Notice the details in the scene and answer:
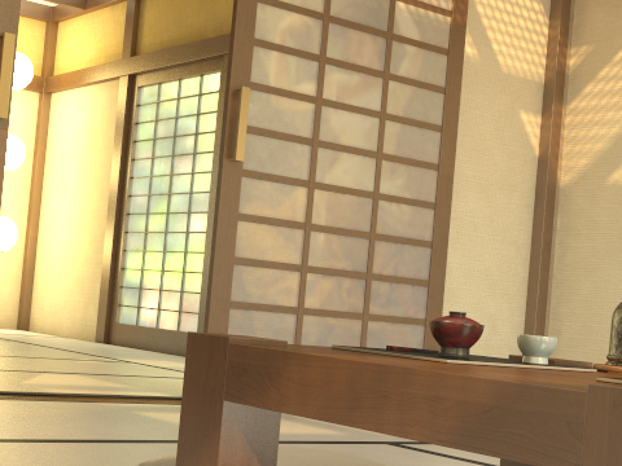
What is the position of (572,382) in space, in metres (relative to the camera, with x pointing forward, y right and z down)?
(1.63, 0.36, 0.21)

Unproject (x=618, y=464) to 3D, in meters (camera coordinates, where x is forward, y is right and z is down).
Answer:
(1.35, 0.35, 0.27)

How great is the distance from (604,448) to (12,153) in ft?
29.1

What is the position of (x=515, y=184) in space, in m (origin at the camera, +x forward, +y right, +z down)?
(5.90, 1.02, -0.24)

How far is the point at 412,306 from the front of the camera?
531 centimetres

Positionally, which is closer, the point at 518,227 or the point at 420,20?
the point at 420,20

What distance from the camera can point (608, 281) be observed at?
5726 millimetres

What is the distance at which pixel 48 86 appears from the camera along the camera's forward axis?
10529mm

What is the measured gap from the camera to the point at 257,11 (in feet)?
15.6

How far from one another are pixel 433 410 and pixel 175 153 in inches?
293

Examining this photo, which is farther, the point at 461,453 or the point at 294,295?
the point at 294,295

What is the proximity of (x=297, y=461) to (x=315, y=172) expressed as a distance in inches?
102

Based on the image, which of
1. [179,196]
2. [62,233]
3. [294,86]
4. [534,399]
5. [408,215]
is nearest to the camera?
[534,399]

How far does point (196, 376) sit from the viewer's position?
203 centimetres

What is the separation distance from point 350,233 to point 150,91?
4605 millimetres

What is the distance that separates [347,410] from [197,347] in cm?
42

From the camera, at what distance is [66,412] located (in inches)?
148

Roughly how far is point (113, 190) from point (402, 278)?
15.3ft

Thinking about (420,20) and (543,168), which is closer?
(420,20)

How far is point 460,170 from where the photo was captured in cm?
565

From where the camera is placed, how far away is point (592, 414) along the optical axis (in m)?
1.39

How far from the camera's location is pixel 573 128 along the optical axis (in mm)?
5995

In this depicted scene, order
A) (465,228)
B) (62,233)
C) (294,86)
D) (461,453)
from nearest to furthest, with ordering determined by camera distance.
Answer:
(461,453), (294,86), (465,228), (62,233)
